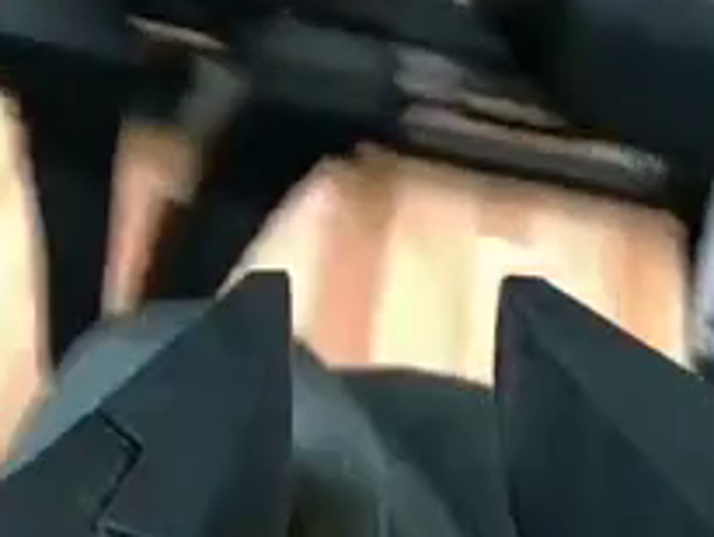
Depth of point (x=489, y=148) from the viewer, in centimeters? 76.4
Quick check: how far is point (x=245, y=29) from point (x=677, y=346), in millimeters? 554
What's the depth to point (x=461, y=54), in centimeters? 19.7
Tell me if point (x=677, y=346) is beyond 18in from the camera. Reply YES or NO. YES
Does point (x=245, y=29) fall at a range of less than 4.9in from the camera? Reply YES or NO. NO
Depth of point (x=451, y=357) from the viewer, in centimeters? 66.0
